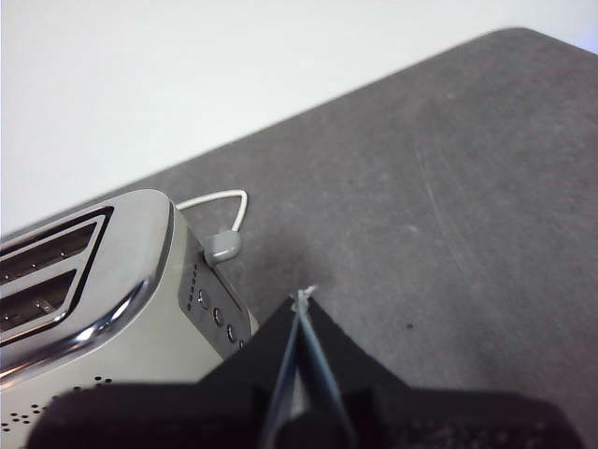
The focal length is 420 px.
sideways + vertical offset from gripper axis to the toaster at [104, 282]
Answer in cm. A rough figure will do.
12 centimeters left, 5 centimeters down
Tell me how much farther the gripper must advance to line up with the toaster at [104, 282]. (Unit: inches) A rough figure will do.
4 inches
